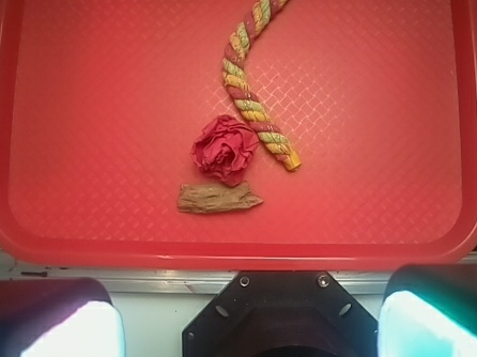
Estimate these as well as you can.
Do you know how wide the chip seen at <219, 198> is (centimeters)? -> approximately 2.1 centimeters
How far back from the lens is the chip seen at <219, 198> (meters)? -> approximately 0.268 meters
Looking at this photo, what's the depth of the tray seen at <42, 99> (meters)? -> approximately 0.290 meters
